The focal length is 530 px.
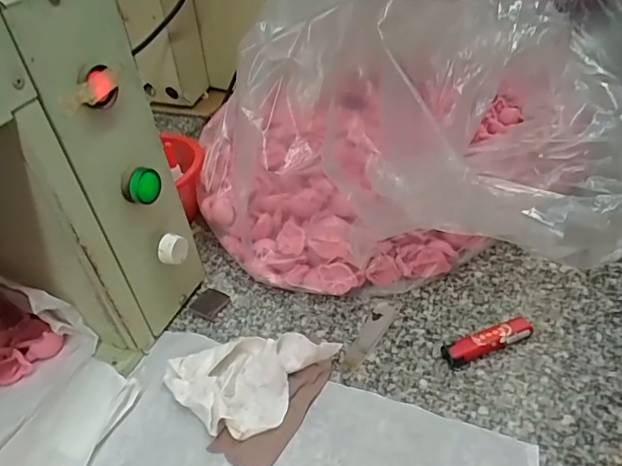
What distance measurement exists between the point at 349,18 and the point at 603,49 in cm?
45.6

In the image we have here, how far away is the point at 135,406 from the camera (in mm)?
414

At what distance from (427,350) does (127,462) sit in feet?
0.799

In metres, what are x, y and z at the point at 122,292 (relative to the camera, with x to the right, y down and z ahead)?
(-0.149, 0.047, 0.419)

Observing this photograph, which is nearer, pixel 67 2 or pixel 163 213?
pixel 67 2

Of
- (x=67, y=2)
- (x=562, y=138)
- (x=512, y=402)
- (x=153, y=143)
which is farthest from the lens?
(x=562, y=138)

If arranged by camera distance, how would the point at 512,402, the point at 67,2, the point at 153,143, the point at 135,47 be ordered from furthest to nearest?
the point at 135,47
the point at 153,143
the point at 512,402
the point at 67,2

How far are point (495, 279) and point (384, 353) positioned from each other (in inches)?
5.25

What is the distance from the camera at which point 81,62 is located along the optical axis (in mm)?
347

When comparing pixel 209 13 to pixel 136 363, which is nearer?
pixel 136 363

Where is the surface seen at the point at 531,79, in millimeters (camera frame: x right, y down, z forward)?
(202, -140, 477)

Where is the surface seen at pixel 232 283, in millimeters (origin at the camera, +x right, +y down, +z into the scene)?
(-77, 50, 519)

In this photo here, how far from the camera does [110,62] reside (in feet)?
1.203

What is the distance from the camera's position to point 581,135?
1.601 ft

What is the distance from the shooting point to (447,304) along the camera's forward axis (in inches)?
18.21

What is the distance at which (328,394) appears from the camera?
40.5cm

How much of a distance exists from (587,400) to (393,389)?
14.1cm

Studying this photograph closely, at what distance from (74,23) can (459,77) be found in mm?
276

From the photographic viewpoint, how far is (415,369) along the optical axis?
16.27 inches

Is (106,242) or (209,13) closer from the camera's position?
(106,242)

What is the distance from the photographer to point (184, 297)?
0.495m

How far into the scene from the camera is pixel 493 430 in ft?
1.194

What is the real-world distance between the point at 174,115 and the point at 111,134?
0.472m
